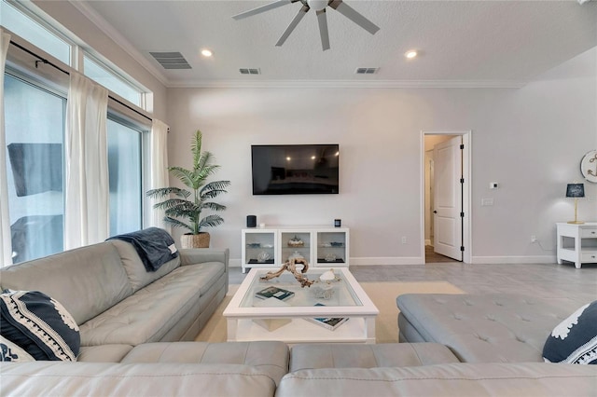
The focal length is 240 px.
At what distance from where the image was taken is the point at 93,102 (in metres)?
2.32

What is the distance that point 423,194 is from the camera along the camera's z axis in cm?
393

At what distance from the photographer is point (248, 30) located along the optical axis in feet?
8.60

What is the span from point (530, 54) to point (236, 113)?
13.8ft

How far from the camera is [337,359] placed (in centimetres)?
102

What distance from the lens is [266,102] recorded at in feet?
12.9

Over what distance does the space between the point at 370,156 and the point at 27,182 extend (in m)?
4.02

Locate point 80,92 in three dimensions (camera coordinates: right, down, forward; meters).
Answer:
(-1.99, -0.97, 2.17)

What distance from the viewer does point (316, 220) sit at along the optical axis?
3.98 meters

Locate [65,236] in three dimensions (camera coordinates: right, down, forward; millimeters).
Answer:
(-2018, 328, 2059)

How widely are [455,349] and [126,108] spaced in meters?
3.79

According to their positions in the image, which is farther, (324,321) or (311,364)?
(324,321)

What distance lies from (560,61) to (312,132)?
11.7 feet

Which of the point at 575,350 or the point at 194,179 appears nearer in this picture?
the point at 575,350

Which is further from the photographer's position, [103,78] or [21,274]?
[103,78]

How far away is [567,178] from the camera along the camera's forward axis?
3967 millimetres

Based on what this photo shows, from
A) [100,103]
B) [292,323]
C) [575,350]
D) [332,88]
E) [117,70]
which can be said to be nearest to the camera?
[575,350]

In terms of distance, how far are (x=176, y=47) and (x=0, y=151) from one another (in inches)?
86.4

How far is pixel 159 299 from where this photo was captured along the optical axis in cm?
170

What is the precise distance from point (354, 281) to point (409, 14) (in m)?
2.70

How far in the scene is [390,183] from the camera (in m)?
3.99

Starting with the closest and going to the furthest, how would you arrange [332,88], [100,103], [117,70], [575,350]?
[575,350], [100,103], [117,70], [332,88]

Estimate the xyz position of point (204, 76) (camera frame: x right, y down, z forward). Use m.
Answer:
(-1.46, -1.90, 3.70)
